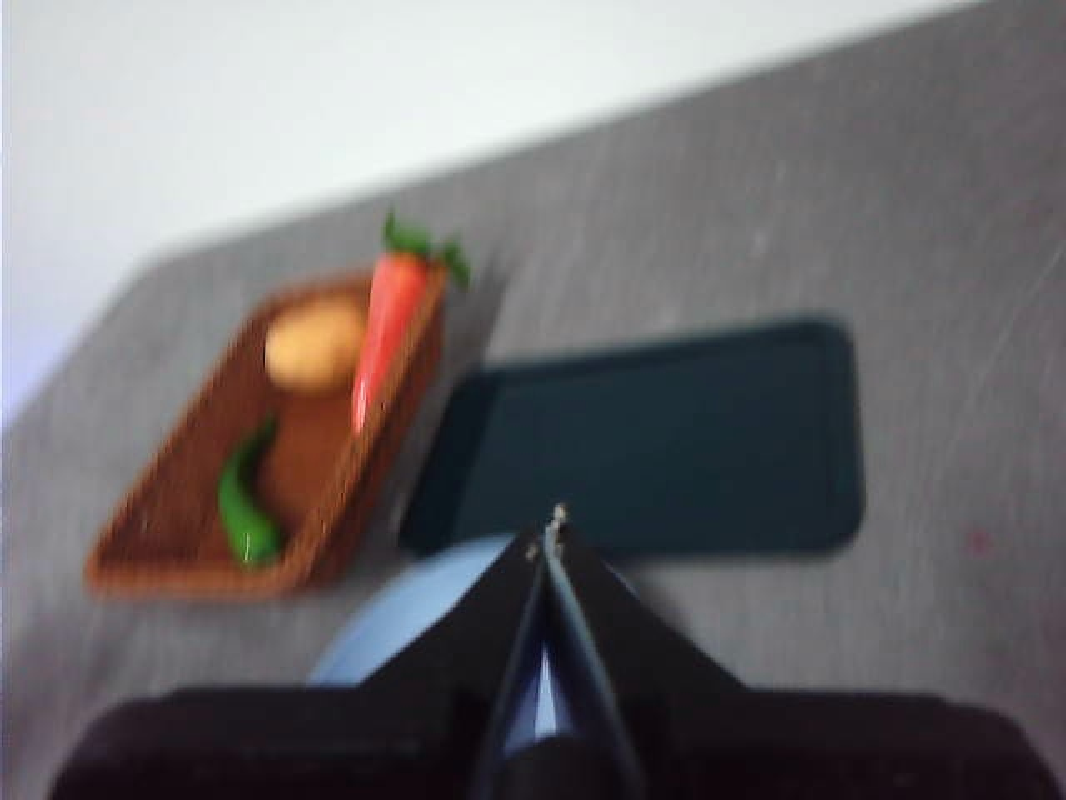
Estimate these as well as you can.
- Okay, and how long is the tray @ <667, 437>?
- approximately 26.9 cm
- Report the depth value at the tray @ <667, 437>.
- approximately 43.1 cm
